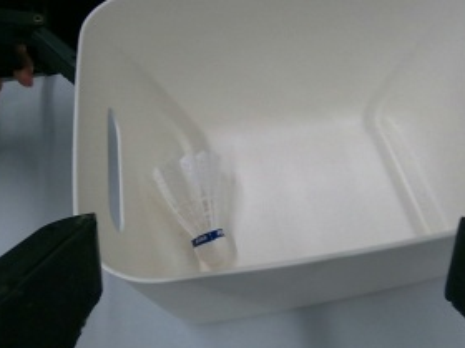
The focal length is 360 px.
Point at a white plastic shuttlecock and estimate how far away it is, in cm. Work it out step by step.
Location: (186, 178)
Edge pixels: (181, 159), (225, 261)
Size in pixels = sqrt((225 - 181)^2 + (261 - 159)^2) = 111 px
Real size ≈ 8.9 cm
Depth = focal length * real size / size in pixels = 360 * 8.9 / 111 = 28.9 cm
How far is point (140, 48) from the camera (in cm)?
24.5
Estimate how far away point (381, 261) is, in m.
0.161
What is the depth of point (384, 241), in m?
0.293
